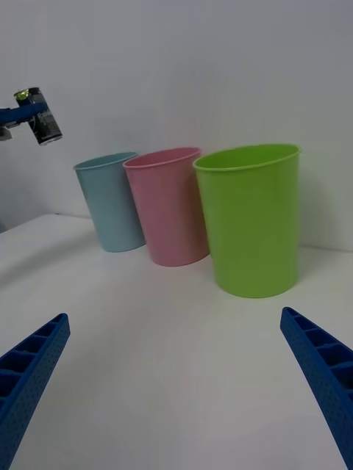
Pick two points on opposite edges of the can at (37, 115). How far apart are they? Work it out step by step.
True span: about 4.3 cm
Edge pixels: (28, 120), (49, 110)
Span in the image = sqrt((49 - 28)^2 + (120 - 110)^2) = 23 px
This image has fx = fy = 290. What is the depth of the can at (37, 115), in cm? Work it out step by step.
Distance = focal length * true span / span in the image = 290 * 4.3 / 23 = 54.2 cm
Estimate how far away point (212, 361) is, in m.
0.383
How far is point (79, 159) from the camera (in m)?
0.870
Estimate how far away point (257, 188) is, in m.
0.375
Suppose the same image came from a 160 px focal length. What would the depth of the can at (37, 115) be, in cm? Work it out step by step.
Distance = focal length * true span / span in the image = 160 * 4.3 / 23 = 29.9 cm
